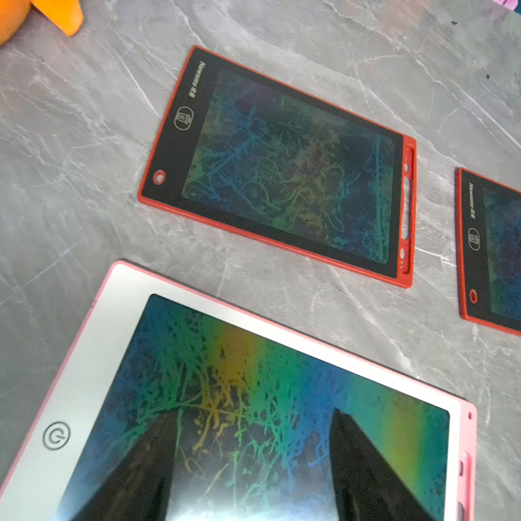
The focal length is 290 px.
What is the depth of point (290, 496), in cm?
17.6
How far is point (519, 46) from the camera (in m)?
0.394
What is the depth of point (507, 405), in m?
0.235
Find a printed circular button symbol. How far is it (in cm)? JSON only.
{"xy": [55, 437], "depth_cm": 15.7}
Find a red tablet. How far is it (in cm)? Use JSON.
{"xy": [268, 164], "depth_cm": 23.7}
